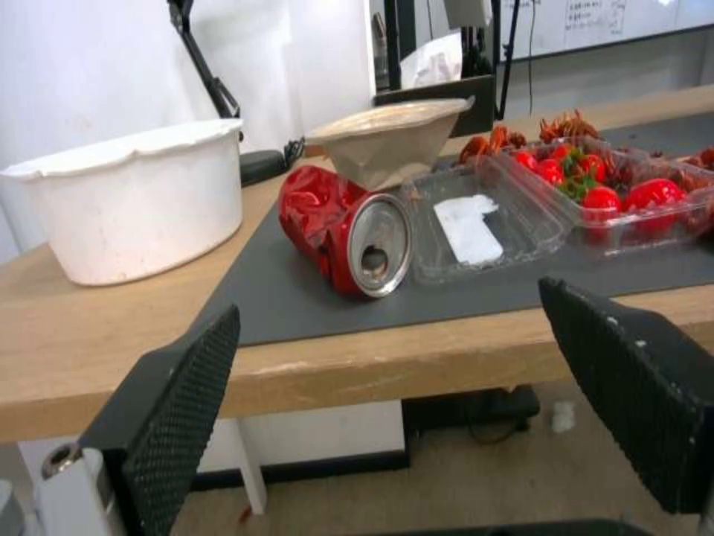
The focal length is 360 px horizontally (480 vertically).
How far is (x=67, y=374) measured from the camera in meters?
0.249

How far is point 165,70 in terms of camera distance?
77.9 centimetres

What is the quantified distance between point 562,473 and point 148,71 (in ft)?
4.236

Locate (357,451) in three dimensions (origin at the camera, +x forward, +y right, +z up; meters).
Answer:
(1.107, 0.006, -0.411)

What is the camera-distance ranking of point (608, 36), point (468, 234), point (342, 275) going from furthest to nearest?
point (608, 36)
point (468, 234)
point (342, 275)

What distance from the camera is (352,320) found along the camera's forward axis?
0.237m

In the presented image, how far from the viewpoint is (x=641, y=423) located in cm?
7.5

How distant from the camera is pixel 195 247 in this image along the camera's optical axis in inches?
14.71

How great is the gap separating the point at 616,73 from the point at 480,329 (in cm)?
319.1

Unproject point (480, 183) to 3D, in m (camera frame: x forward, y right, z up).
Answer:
(0.381, 0.131, 0.070)

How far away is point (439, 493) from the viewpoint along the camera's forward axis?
1.016 meters

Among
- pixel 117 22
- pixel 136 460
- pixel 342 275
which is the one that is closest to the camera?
pixel 136 460

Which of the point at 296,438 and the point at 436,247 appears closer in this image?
the point at 436,247

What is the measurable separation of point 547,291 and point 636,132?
0.555 metres

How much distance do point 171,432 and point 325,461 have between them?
1.111 metres

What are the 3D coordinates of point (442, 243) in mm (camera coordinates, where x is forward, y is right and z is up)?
(289, 69, 17)

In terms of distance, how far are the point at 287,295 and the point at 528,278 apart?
0.173m

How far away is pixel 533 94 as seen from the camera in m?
2.650

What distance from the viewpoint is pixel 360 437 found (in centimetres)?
109.0

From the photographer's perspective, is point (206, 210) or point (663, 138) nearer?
point (206, 210)

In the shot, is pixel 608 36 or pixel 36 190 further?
pixel 608 36

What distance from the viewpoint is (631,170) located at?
311 millimetres

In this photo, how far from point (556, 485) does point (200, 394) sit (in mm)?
1140
